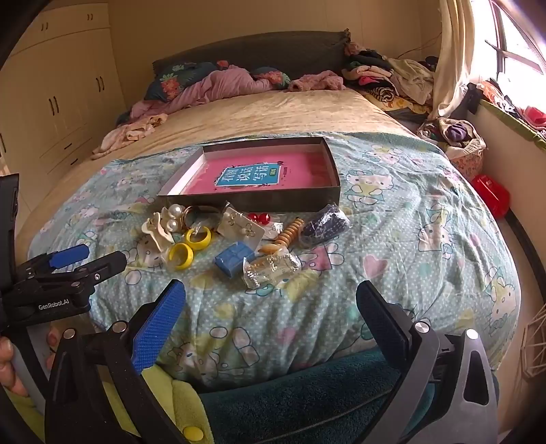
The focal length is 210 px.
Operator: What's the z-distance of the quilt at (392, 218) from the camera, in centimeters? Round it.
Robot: Its depth is about 27 cm.
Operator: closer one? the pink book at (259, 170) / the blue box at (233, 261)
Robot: Going with the blue box.
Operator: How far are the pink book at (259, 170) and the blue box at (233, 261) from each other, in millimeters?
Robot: approx 230 mm
